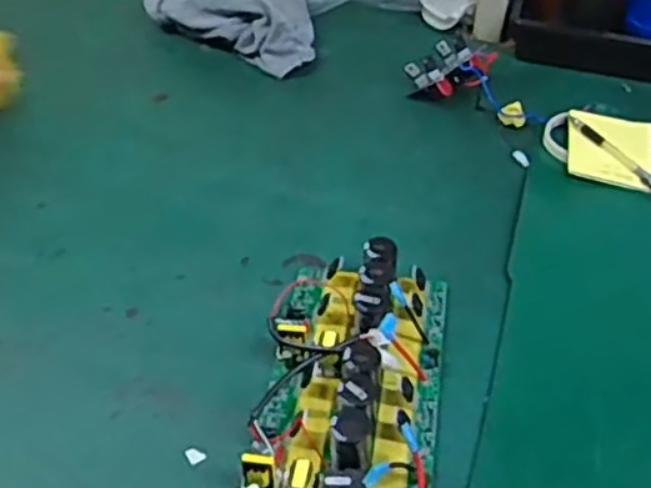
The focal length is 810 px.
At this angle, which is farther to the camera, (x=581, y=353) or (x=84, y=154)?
(x=84, y=154)

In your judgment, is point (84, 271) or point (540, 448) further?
point (84, 271)

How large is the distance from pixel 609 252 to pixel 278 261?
1.087 ft

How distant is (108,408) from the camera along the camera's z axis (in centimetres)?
68.0

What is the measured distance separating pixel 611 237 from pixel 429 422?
30.6cm

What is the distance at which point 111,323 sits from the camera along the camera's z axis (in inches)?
29.29

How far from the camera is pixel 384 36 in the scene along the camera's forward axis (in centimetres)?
107.5

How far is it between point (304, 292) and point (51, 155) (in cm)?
34.1

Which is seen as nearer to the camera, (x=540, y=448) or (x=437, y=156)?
(x=540, y=448)

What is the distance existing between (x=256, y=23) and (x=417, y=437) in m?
0.60

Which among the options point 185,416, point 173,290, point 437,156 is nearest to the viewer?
point 185,416

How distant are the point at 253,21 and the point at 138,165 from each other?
25.8 cm

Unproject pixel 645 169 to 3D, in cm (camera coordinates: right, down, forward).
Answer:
(35.6, -8.3, 87.1)

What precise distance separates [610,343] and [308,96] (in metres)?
0.48

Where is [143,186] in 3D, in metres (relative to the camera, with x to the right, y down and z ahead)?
(-0.190, -0.061, 0.875)

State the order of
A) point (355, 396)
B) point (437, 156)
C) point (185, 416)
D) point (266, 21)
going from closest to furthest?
point (355, 396) → point (185, 416) → point (437, 156) → point (266, 21)

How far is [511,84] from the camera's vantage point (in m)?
1.05

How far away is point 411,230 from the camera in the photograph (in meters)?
0.80

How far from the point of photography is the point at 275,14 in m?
1.01

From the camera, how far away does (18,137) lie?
3.011 feet

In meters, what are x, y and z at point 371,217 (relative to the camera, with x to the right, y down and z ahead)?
(0.047, -0.027, 0.816)

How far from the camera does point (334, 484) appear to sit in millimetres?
591

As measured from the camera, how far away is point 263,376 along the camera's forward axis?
0.69 m
